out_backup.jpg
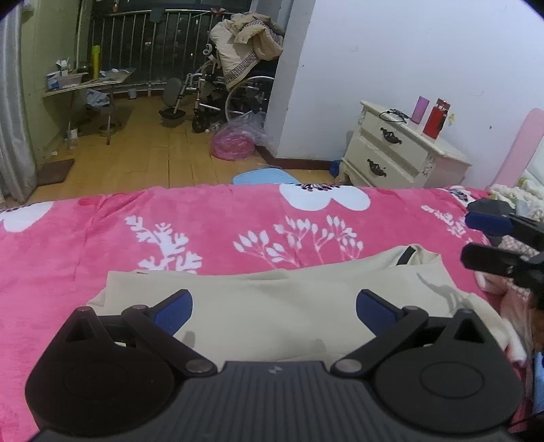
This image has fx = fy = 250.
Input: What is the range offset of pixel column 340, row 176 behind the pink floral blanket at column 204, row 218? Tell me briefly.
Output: Estimated 1150 mm.
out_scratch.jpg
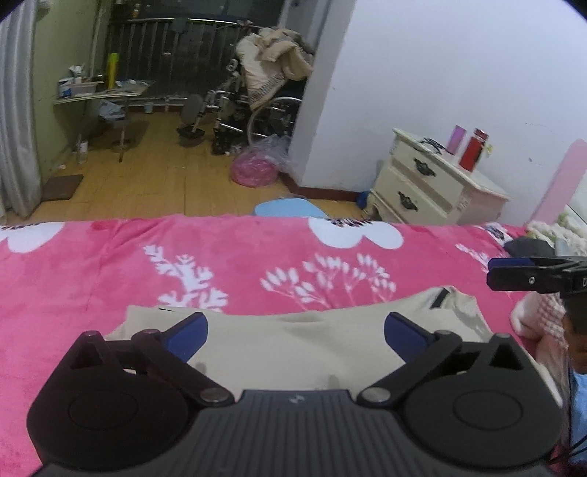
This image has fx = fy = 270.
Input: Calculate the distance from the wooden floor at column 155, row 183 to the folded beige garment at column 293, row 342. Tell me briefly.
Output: About 1427 mm, straight-line.
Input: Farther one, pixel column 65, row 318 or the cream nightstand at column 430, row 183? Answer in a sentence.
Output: It would be the cream nightstand at column 430, row 183.
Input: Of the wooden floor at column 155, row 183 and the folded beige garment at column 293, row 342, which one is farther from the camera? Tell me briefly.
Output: The wooden floor.
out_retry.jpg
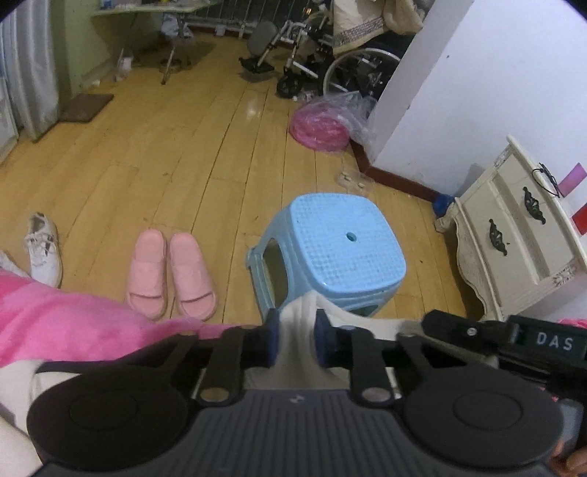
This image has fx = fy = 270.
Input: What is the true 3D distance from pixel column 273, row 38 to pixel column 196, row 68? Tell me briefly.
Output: Estimated: 531 mm.
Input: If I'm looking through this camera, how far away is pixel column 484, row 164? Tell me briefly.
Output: Estimated at 1004 mm.
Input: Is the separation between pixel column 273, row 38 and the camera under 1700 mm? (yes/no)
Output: Yes
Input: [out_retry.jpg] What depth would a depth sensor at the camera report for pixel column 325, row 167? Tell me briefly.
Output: Estimated at 1114 mm.
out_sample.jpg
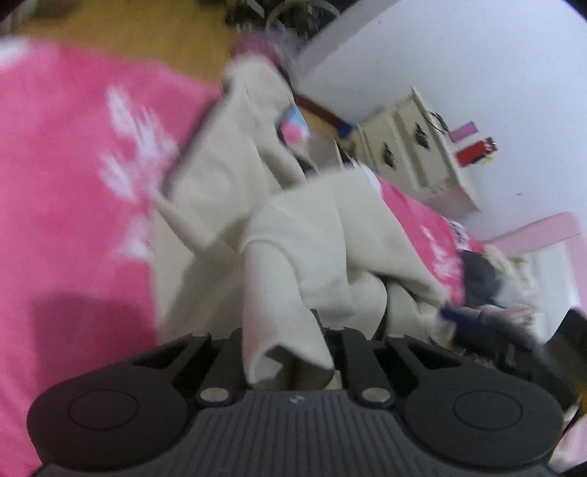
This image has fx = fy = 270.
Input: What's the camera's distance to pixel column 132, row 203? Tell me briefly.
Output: Close to 188 mm.
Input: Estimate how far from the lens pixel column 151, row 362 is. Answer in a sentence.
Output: I'd estimate 75 mm.
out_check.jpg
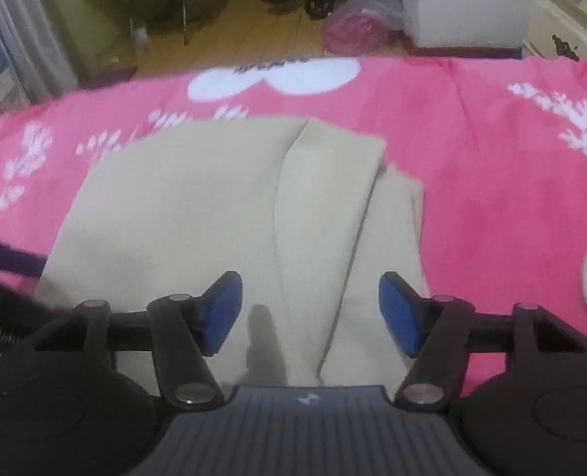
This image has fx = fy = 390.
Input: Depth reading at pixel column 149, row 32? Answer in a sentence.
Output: It's 1993 mm away.
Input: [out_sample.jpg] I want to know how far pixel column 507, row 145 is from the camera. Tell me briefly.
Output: Depth: 1003 mm.
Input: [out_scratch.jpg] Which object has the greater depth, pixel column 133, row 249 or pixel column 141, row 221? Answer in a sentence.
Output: It would be pixel column 141, row 221.
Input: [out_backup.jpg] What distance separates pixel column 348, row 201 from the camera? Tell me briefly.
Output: Roughly 474 mm.
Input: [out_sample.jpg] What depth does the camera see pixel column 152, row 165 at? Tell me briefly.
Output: Maybe 207 mm.
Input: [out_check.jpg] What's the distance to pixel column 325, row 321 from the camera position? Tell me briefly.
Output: About 190 mm.
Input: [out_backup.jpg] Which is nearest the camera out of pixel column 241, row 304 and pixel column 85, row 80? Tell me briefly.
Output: Pixel column 241, row 304, by the look of it.
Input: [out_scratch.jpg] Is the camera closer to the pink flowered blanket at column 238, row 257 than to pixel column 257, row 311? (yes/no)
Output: No
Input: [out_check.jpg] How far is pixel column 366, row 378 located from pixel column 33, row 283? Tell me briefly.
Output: Just about 268 mm.
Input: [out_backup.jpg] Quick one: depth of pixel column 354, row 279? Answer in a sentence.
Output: It's about 292 mm away.
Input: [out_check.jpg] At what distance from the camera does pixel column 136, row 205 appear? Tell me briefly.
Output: Depth: 246 mm.
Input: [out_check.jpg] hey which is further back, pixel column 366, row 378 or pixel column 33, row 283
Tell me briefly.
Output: Pixel column 33, row 283.
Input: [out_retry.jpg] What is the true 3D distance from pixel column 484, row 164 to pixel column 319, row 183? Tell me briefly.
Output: Just about 798 mm.
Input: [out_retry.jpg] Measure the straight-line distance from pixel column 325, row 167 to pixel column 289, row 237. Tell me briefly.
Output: About 656 mm apart.
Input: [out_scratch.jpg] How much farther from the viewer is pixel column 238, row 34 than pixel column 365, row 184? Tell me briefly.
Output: Roughly 455 mm.
